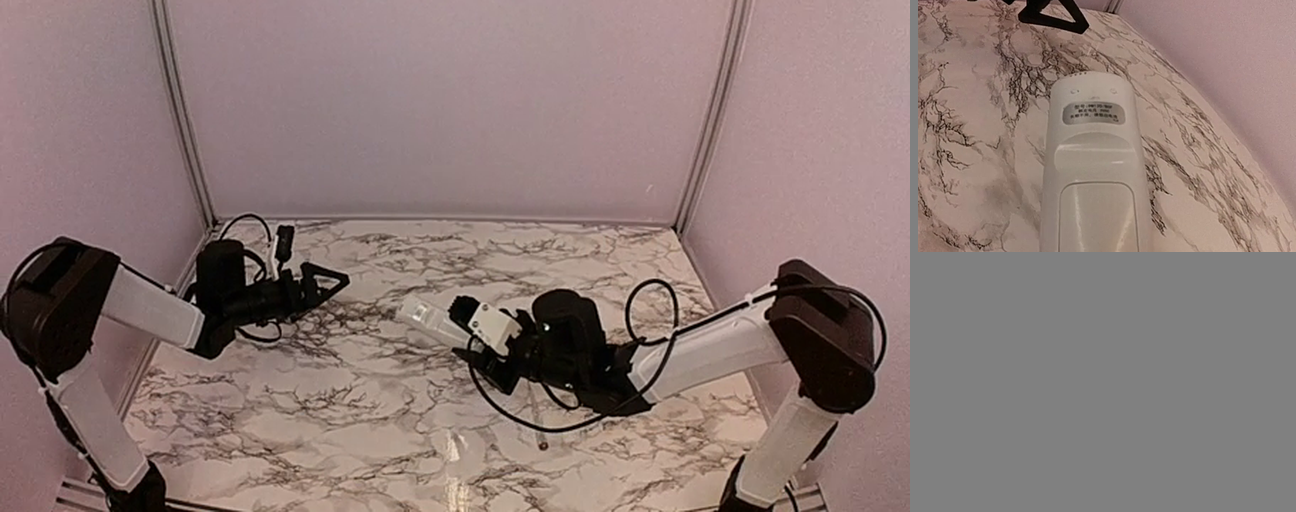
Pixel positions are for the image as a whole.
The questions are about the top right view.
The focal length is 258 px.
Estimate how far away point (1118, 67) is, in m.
0.444
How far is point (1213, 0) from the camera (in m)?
0.473
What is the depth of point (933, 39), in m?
0.312
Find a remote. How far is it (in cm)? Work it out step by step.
Position in the image: (1092, 200)
Edges: (1041, 203), (1149, 202)
Span in the image = √((1149 − 1041)² + (203 − 202)²) = 108 px
Actual span ≈ 4.2 cm
Depth = focal length × actual span / span in the image = 258 × 4.2 / 108 = 10.0 cm
